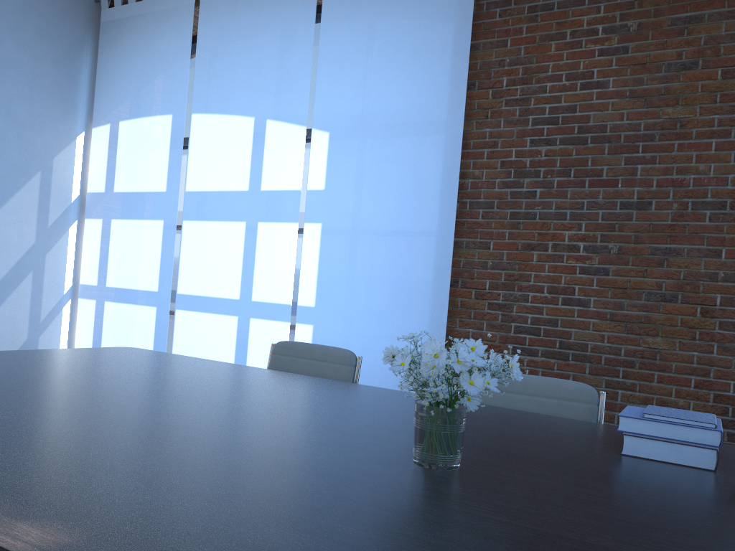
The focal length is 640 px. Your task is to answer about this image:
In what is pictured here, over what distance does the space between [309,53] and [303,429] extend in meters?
3.83

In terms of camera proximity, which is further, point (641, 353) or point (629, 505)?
point (641, 353)

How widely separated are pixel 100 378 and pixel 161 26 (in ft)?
14.4

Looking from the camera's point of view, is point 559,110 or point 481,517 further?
point 559,110

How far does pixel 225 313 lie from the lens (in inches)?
202

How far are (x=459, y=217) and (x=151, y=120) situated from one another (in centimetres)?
306

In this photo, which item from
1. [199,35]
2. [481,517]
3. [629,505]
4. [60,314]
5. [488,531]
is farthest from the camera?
[60,314]

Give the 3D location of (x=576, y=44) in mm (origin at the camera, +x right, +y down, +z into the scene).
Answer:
(1287, -1576, 3913)

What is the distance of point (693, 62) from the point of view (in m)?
3.59

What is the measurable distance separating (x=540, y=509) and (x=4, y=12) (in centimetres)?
604

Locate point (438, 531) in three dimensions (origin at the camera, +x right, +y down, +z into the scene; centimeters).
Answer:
(12, 37, 103)

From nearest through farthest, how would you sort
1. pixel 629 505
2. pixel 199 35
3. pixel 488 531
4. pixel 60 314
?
pixel 488 531
pixel 629 505
pixel 199 35
pixel 60 314

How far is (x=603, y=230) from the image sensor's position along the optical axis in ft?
12.5

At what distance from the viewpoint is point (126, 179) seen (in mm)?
5761

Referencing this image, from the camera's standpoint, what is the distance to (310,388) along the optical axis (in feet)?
7.95

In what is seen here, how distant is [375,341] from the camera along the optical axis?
4.44 meters

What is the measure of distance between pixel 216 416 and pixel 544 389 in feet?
4.24

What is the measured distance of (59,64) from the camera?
228 inches

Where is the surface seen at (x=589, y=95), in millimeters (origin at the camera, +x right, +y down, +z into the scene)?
(1349, -1250, 3861)

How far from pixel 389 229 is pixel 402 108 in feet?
2.76

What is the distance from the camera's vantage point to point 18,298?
563 cm

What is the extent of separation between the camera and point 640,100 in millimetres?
3721

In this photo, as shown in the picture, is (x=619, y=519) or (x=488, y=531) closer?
(x=488, y=531)
